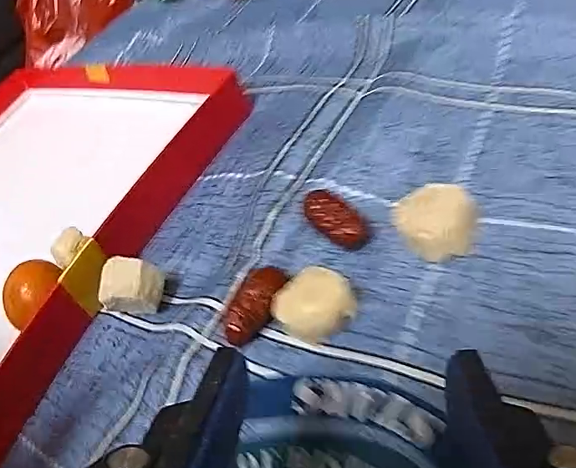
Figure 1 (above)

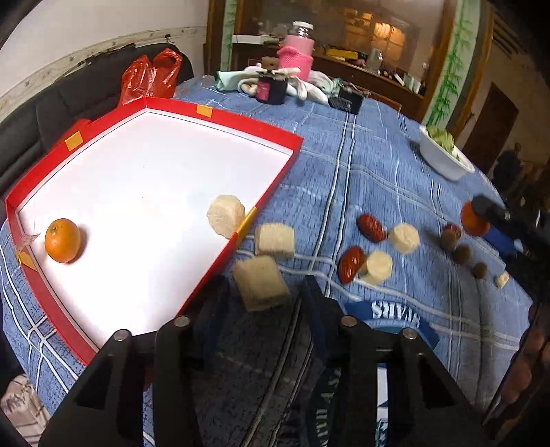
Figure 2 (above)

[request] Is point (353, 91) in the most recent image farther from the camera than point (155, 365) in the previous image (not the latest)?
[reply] Yes
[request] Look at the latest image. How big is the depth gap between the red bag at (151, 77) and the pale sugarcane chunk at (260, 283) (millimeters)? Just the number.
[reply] 482
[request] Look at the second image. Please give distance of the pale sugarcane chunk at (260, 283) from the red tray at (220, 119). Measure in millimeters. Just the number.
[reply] 213
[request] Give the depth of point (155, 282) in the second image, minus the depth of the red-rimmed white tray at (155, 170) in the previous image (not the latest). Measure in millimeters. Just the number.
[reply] -117
